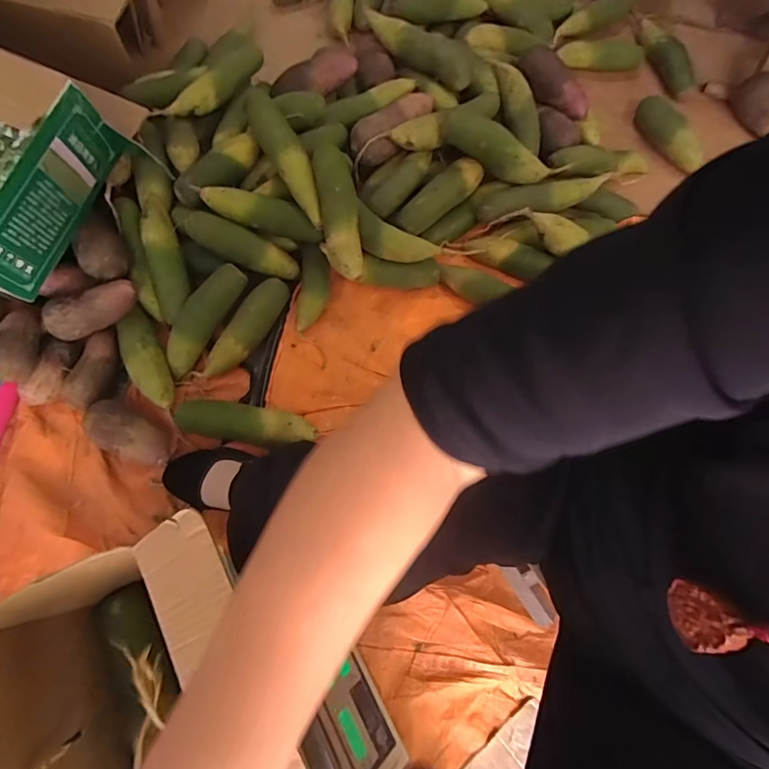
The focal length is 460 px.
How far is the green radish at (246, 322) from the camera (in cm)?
76.6
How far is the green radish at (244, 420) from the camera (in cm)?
70.7
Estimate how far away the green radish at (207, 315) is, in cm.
75.0
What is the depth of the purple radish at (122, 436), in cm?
70.8
